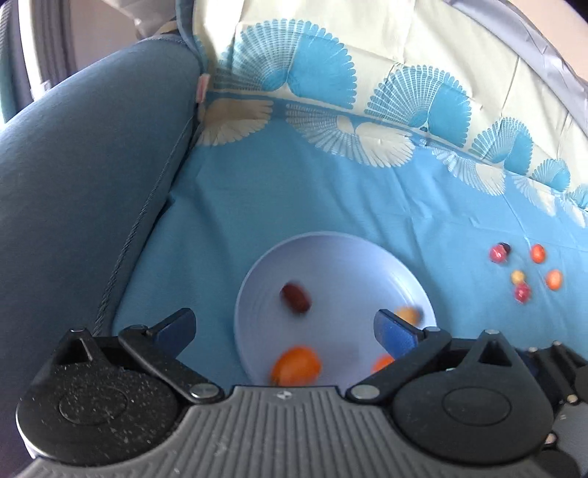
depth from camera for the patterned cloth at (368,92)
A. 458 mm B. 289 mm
A

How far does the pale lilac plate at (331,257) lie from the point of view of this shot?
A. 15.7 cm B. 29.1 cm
B

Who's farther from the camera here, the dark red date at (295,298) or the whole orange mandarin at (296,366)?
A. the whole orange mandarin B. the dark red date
B

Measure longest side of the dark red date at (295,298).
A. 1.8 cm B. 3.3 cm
B

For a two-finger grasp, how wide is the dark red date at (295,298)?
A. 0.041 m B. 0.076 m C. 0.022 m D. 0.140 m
C

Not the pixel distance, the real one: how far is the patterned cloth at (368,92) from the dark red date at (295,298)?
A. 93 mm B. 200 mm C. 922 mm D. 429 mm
D

